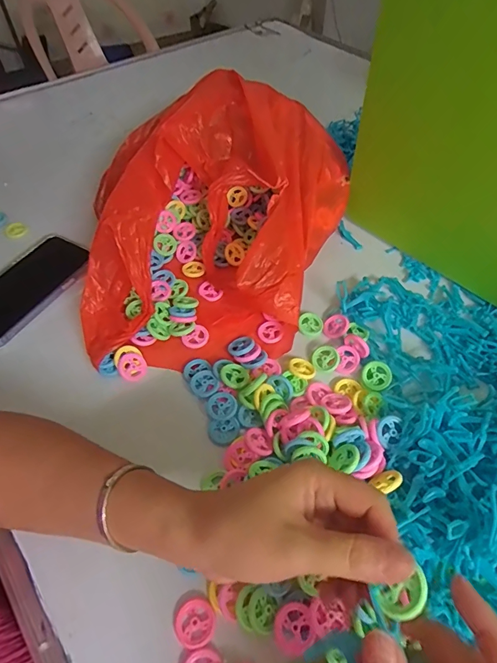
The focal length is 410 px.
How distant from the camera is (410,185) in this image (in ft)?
1.750

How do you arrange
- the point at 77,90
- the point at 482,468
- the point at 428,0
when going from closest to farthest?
the point at 482,468, the point at 428,0, the point at 77,90

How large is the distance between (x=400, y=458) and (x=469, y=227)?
35.9cm

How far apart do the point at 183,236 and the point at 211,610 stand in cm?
40.1

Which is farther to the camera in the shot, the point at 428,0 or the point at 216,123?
the point at 216,123

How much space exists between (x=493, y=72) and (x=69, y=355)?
1.875 feet

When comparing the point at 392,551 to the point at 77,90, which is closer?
the point at 392,551

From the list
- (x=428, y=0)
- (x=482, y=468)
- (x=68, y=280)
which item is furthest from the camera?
(x=68, y=280)

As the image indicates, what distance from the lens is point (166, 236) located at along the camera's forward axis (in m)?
0.535

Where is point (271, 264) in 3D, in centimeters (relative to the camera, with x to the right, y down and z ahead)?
(2.4, -7.2, 43.2)

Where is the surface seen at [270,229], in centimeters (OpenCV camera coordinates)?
(2.3, -10.8, 43.2)

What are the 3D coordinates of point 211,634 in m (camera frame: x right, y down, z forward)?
(-0.026, 0.218, 0.306)

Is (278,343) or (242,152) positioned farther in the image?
(242,152)

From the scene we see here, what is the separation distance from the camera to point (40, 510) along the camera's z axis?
0.305 metres

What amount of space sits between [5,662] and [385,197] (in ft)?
1.947

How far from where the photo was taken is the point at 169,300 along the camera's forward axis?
48.6 centimetres

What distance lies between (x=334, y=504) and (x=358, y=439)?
0.128m

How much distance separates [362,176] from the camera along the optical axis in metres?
0.525

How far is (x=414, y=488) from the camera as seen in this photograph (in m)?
0.334

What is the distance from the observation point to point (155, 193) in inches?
18.21

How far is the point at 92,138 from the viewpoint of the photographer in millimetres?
987

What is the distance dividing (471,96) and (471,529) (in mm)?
452

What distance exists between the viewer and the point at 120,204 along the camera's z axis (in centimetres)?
45.4
